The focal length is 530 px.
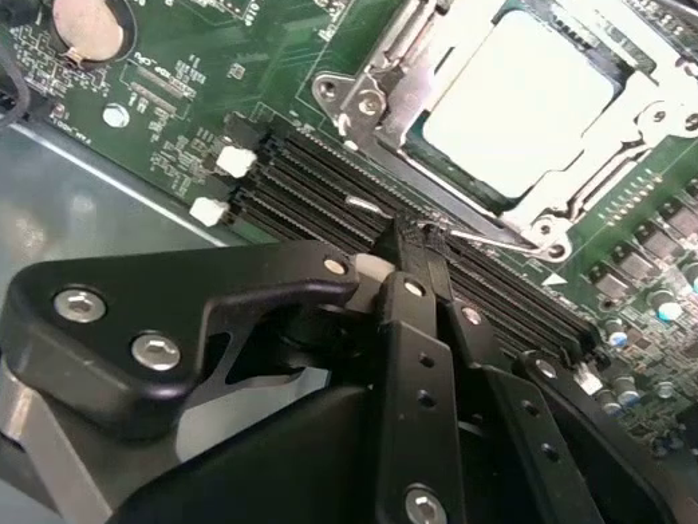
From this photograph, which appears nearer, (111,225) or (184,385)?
(184,385)

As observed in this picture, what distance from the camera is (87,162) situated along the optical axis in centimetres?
17.9

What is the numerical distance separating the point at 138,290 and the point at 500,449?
6.1cm

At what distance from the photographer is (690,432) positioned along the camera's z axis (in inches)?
8.17

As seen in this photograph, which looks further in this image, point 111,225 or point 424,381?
point 111,225

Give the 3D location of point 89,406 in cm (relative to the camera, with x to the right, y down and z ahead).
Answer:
(-3.2, 1.8, 6.7)

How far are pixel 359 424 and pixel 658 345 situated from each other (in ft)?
0.55

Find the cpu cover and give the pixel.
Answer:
(659, 107)

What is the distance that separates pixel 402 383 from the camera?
0.08m

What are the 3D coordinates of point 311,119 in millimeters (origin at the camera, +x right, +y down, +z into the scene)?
(-12, -44, 168)

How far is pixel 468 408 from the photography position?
0.326 feet

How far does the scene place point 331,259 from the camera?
0.373 feet

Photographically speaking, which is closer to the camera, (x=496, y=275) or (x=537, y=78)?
(x=537, y=78)

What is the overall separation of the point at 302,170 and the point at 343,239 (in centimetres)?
2.8

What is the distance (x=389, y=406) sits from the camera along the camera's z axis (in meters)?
0.08

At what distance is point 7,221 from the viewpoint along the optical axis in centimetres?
15.8

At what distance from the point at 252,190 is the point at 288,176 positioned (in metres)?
0.01

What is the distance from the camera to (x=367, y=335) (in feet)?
0.37
